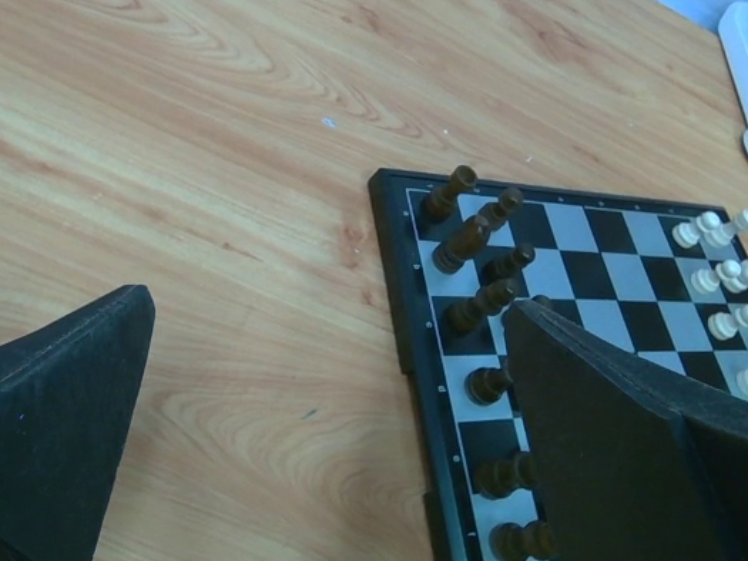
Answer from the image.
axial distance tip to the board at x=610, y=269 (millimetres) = 141
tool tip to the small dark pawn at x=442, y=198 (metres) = 0.195
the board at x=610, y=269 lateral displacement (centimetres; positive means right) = +16.7
